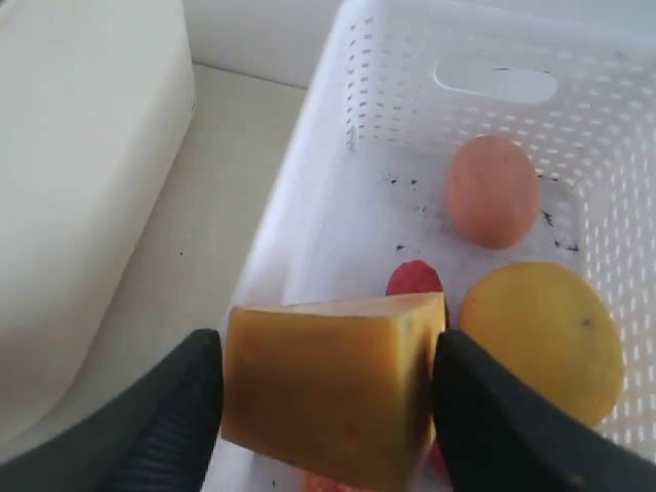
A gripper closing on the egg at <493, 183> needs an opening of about 4 centimeters.
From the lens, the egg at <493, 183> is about 23 centimeters away.
